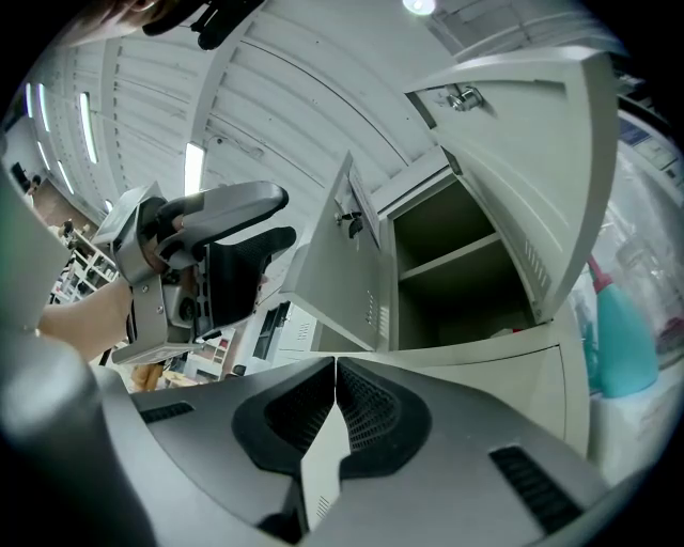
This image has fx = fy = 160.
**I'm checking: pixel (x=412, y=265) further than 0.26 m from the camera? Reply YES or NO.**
YES

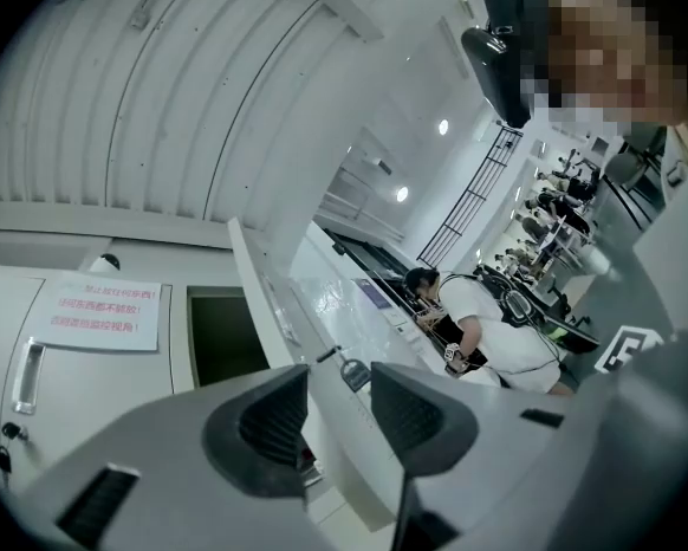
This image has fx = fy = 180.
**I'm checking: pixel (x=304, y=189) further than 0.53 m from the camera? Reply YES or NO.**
YES

